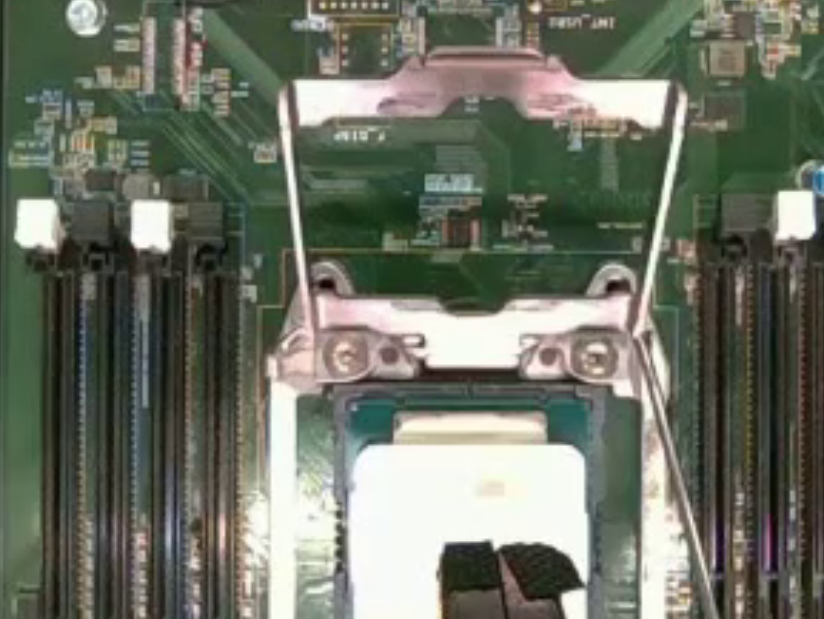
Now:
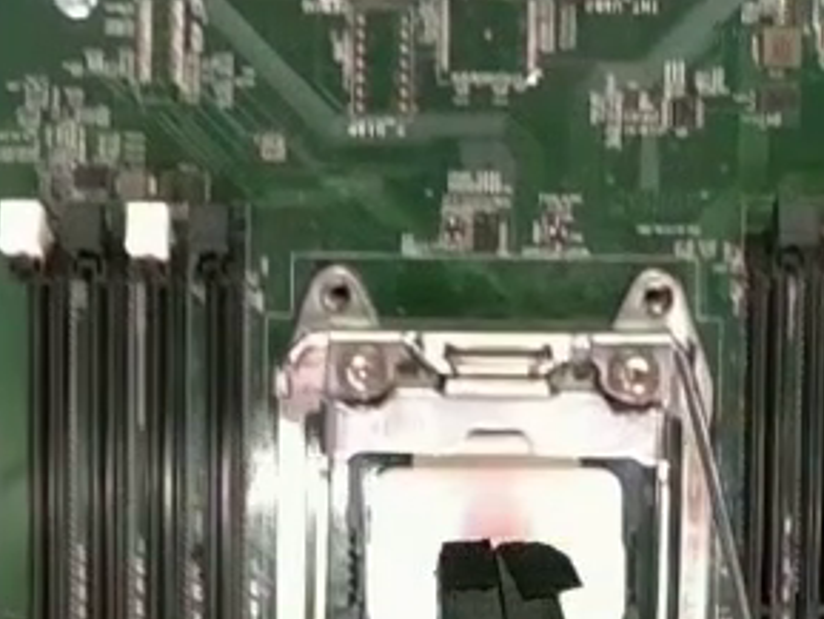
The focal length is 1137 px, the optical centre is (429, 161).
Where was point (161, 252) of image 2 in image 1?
[163, 245]
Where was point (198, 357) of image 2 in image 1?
[196, 345]
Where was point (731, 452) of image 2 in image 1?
[686, 429]
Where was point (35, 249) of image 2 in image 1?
[49, 243]
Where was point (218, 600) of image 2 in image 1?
[214, 571]
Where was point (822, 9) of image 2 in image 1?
[764, 24]
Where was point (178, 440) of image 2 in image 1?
[178, 420]
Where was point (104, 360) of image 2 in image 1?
[111, 347]
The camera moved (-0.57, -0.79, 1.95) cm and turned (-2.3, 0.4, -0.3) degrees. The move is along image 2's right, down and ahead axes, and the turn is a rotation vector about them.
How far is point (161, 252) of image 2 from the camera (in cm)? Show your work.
In image 1: (163, 245)
Lens distortion: small
Corrected for the turn = (163, 245) rotated by (2.3, -0.4, 0.3) degrees = (155, 198)
Shift in y = 198 - 252 = -54 px
Pixels from centre = 198 - 161 = 37 px
Depth = (focal length × move down - pixels from centre × move ahead) / shift = (1137 × (-0.79) - 37 × 1.95) / (-54) = (-898.23 - 72.15) / (-54) = -970.38 / (-54) = 18.0 cm
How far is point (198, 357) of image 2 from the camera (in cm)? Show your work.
In image 1: (196, 345)
Lens distortion: small
Corrected for the turn = (196, 345) rotated by (2.3, -0.4, 0.3) degrees = (188, 297)
Shift in y = 297 - 357 = -60 px
Pixels from centre = 297 - 161 = 136 px
Depth = (focal length × move down - pixels from centre × move ahead) / shift = (1137 × (-0.79) - 136 × 1.95) / (-60) = (-898.23 - 265.2) / (-60) = -1163.43 / (-60) = 19.4 cm
